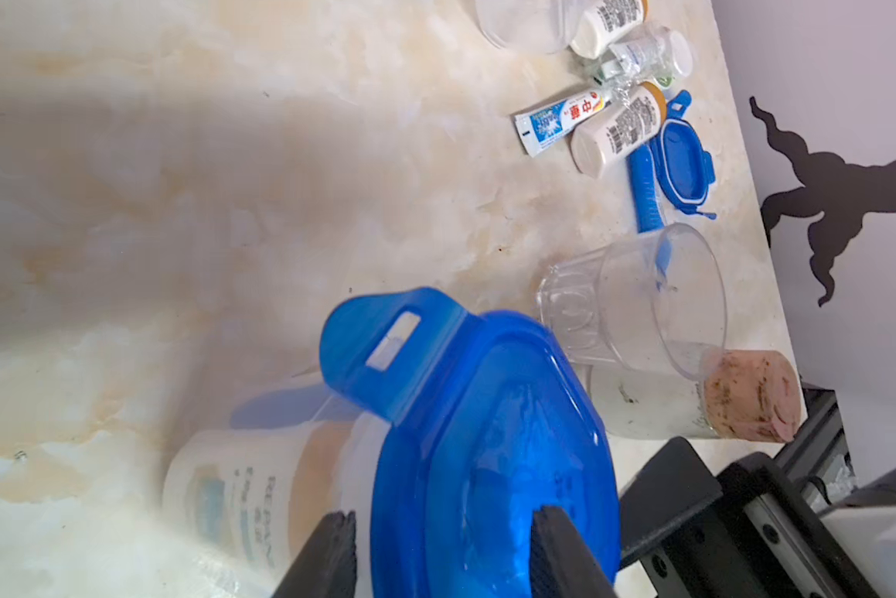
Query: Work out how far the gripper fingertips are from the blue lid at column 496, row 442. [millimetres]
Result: About 31 mm straight-line.
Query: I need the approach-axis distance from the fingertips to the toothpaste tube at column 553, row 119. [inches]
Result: I'd say 12.3 in.
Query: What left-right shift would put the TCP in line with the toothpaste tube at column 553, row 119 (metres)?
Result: Should be 0.083 m to the right.
